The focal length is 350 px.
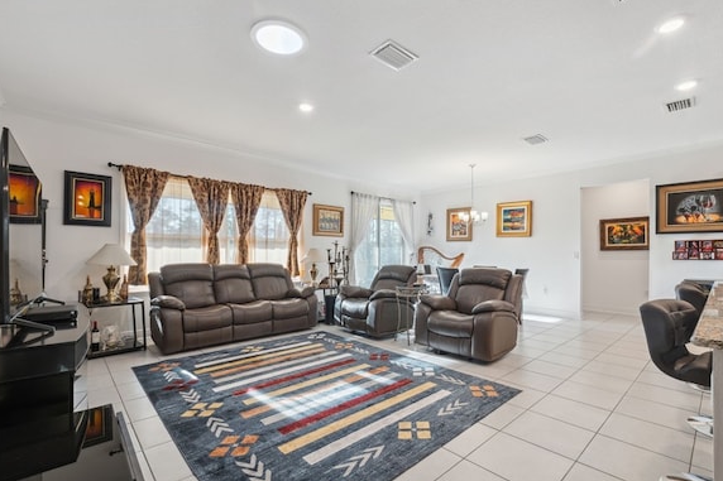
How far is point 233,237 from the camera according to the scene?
5.44 m

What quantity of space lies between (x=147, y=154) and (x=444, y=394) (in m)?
4.61

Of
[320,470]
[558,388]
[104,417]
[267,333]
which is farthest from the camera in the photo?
[267,333]

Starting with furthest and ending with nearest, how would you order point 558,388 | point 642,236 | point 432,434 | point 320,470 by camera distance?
point 642,236 > point 558,388 > point 432,434 > point 320,470

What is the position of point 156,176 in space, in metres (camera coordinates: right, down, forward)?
(-2.67, -0.84, 4.71)

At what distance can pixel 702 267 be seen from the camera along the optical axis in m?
4.75

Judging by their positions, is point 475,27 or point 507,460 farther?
point 475,27

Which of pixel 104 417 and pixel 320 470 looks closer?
pixel 104 417

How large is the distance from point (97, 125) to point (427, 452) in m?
4.96

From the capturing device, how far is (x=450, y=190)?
8070 millimetres

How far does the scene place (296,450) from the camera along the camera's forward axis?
209cm

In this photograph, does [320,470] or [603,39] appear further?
[603,39]

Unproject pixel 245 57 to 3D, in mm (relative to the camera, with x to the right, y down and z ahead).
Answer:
(-896, -1425, 2812)

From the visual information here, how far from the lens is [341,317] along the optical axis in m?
5.16

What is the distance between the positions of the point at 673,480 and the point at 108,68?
474 centimetres

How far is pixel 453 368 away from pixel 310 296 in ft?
8.02

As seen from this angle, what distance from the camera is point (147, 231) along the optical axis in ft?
15.4

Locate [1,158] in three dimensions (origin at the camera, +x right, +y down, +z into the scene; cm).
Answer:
(-174, -40, 177)

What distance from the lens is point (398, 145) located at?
16.7 ft

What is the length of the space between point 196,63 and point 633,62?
137 inches

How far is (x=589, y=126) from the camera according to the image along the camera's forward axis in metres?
4.19

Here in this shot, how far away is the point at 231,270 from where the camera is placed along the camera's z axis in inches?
198

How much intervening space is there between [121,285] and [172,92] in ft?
8.14
